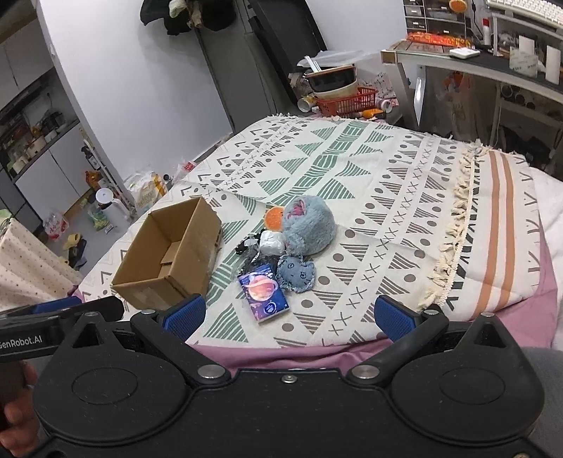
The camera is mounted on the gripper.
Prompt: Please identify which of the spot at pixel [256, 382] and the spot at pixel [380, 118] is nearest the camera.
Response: The spot at pixel [256, 382].

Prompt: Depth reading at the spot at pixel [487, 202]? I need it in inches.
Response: 15.6 inches.

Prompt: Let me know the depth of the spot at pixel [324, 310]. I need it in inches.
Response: 14.1 inches.

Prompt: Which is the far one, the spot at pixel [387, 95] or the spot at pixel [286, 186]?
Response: The spot at pixel [387, 95].

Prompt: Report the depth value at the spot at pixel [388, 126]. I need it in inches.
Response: 26.1 inches.

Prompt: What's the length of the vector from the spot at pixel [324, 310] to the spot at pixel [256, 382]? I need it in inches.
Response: 12.6 inches.

